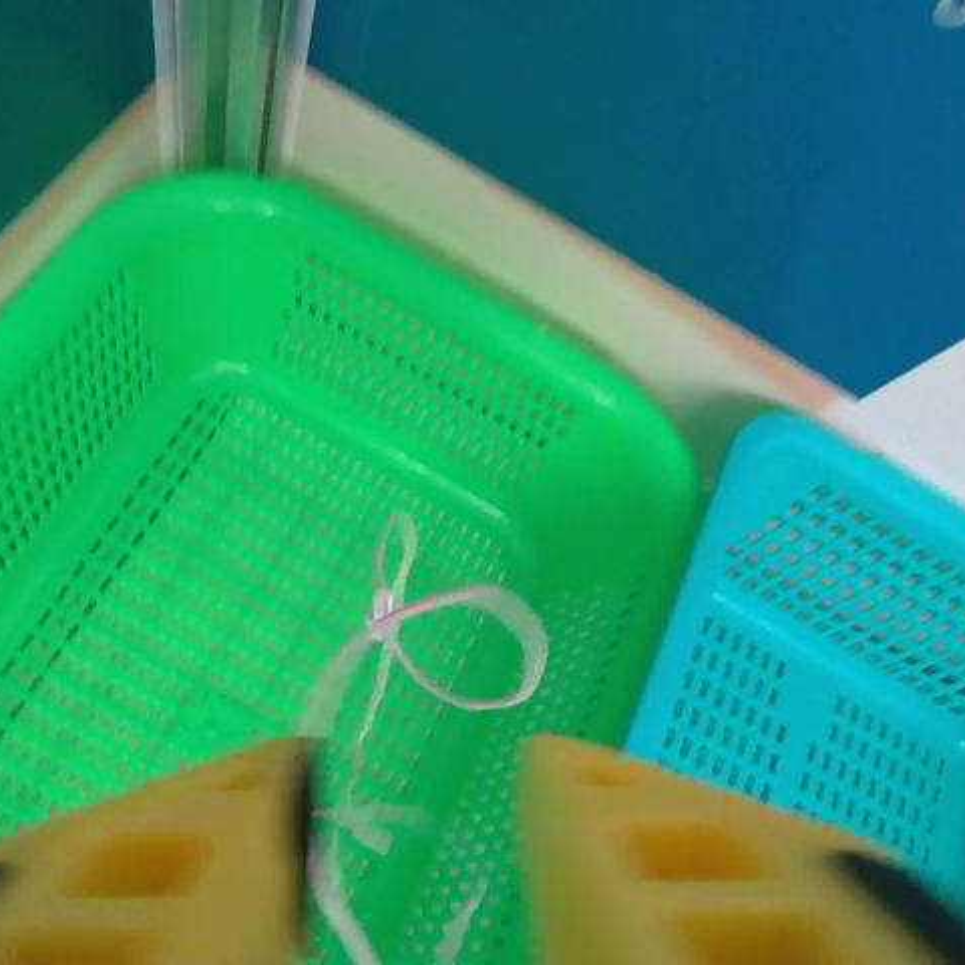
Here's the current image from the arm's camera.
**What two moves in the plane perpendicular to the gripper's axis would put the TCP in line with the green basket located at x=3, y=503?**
It's 0.146 metres to the left and 0.056 metres down.

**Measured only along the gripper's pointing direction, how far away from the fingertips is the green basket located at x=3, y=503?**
0.178 metres more.

